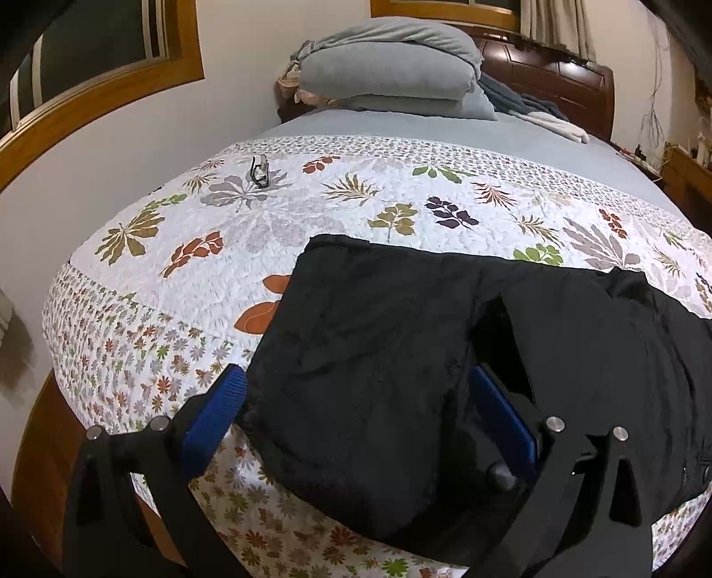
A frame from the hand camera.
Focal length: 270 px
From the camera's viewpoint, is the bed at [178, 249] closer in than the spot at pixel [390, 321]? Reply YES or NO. NO
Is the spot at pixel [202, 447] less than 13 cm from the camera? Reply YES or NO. YES
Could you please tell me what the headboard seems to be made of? The headboard seems to be made of dark, polished wood.
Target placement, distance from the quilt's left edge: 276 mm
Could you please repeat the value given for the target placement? 276 mm
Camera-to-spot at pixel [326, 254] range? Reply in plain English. About 20.1 cm.
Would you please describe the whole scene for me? A dark piece of fabric, apparently a garment, is spread over a patterned quilt, with two gripper fingers with blue pads in front of it. Grey bedding is piled near the headboard at the far end, and a wood-framed window is on the left. A pair of glasses also seems to be lying on the quilt.
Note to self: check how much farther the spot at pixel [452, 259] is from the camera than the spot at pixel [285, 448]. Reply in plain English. Depth difference is 7.7 cm.
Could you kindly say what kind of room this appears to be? It appears to be a bedroom.
